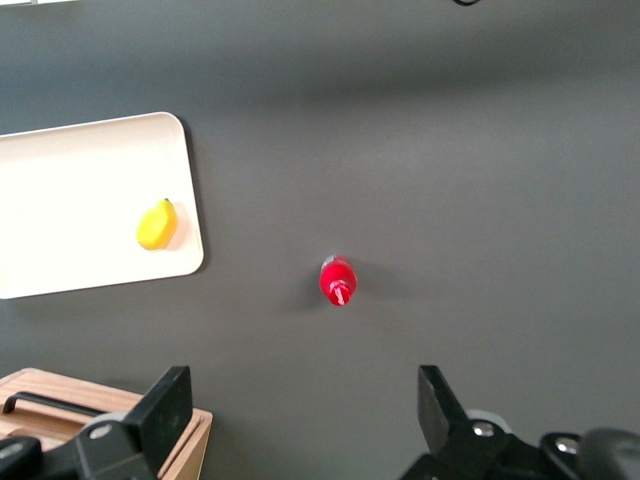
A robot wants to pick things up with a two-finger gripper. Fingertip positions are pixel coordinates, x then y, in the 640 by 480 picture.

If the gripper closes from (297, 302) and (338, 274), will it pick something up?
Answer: No

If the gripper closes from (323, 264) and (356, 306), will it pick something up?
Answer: Yes

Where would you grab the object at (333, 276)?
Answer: [[313, 268], [361, 304]]

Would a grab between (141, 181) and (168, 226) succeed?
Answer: No

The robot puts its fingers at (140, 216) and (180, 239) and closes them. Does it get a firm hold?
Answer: Yes

